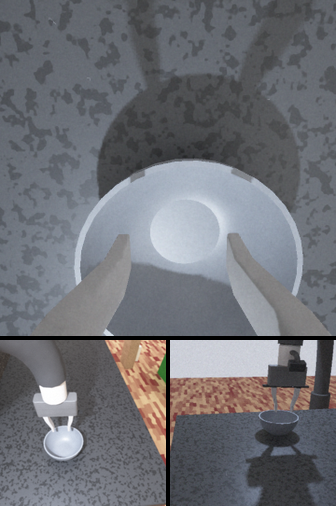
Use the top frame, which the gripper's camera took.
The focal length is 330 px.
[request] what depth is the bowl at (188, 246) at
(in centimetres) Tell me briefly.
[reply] The depth is 22.7 cm.
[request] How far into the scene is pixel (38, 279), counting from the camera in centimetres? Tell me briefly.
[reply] Roughly 23.8 cm.
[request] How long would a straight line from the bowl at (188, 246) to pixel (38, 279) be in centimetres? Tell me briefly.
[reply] They're about 11.0 cm apart.
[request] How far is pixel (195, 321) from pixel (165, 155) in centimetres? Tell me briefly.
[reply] Somewhere around 11.0 cm.
